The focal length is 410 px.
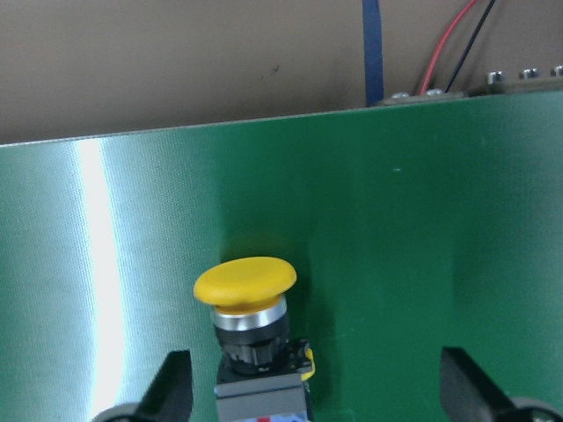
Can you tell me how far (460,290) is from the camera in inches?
7.10

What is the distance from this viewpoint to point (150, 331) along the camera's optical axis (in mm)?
181

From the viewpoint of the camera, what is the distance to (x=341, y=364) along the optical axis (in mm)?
184

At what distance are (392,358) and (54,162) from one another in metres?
0.169

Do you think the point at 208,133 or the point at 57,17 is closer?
the point at 208,133

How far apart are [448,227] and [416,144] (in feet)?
0.126

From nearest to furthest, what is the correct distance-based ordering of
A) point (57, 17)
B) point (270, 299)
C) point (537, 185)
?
1. point (270, 299)
2. point (537, 185)
3. point (57, 17)

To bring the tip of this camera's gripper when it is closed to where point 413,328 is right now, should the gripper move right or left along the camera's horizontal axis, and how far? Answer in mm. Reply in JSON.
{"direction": "right", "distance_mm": 46}

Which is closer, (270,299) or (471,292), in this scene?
(270,299)

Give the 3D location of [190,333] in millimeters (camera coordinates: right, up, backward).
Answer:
(-41, -54, -181)

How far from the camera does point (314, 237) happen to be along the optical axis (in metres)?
0.176

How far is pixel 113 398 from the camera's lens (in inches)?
7.27

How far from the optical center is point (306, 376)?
0.504 ft

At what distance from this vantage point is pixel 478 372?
12.4cm

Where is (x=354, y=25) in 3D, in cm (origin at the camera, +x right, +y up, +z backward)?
(4.0, 10.4, -22.9)

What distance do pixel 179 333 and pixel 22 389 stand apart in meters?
0.077

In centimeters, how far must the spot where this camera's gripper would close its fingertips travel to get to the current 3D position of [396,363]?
4.7

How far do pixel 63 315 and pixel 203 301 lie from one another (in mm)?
72

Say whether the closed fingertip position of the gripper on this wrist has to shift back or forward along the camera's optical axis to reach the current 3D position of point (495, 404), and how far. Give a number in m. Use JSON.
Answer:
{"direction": "back", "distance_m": 0.051}

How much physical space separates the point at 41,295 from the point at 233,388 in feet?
0.314

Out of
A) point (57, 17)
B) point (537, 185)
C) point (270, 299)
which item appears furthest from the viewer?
point (57, 17)

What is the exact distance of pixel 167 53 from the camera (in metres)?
0.230

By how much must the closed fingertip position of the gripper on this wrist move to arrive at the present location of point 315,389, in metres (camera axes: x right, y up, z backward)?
(0.003, -0.023, -0.025)

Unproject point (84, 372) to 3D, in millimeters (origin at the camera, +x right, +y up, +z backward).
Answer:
(-90, -73, -183)

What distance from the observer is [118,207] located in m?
0.173

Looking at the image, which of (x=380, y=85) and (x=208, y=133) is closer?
(x=208, y=133)

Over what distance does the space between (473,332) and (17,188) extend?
8.17 inches
